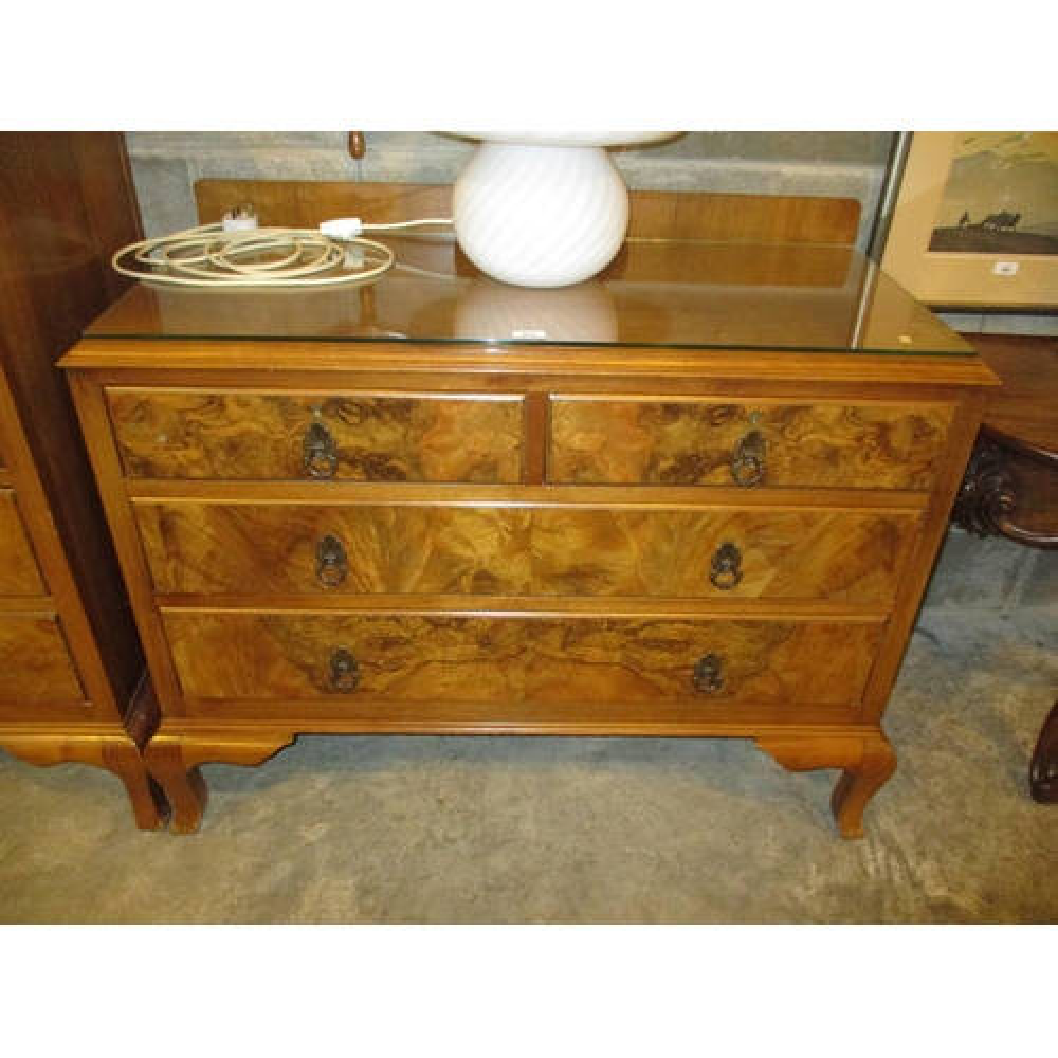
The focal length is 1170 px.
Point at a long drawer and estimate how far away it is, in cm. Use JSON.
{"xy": [530, 551], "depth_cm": 144.3}
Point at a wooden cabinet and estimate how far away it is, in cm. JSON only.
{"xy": [534, 506], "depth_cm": 140.8}
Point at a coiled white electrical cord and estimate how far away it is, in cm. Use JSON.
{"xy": [259, 257], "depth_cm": 154.9}
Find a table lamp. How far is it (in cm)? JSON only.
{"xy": [542, 204], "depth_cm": 139.7}
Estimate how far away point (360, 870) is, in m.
1.635
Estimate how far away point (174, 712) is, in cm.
157.7
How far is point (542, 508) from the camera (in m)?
1.411
